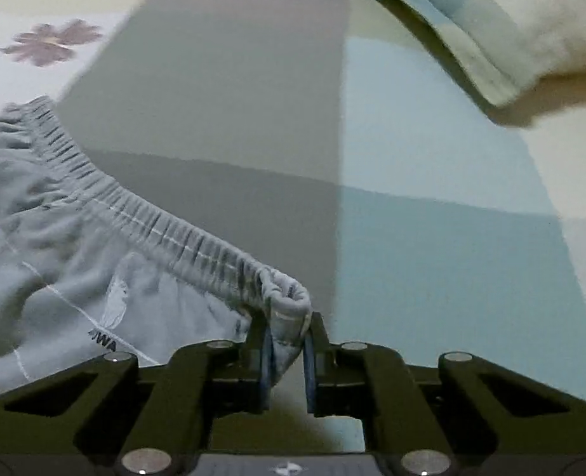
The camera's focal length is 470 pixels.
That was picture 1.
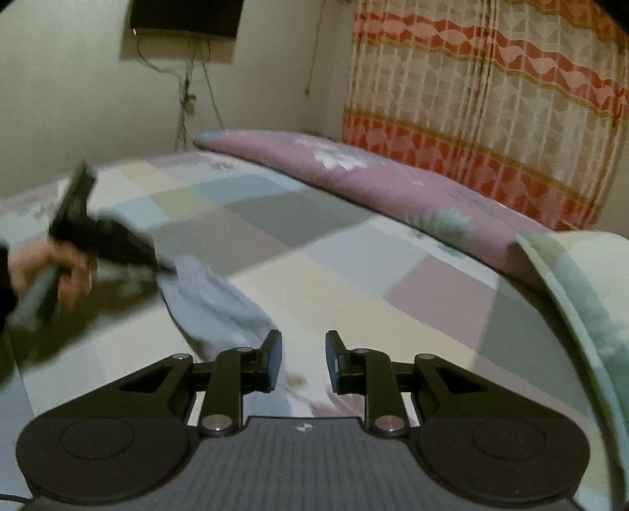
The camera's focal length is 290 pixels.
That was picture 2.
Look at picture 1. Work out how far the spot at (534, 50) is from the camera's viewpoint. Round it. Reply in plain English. It's about 15 inches away.
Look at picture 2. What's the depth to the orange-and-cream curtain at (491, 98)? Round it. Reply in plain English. Depth: 61 inches.
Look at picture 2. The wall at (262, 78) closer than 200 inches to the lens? Yes
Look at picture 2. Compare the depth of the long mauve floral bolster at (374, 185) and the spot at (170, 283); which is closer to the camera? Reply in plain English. The closer one is the spot at (170, 283).
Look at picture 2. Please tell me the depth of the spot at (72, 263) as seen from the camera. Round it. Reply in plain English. 10 inches.
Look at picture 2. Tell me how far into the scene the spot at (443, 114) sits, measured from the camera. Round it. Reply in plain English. I'd say 72 inches.
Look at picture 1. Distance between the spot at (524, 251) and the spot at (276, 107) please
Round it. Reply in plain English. 9 inches or so.
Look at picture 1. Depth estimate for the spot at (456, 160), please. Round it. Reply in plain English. 14 inches from the camera.
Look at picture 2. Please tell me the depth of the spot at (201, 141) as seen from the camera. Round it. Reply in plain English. Looks like 45 inches.
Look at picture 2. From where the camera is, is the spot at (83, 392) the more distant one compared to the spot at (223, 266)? No
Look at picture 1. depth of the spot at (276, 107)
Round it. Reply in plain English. Close to 15 inches.
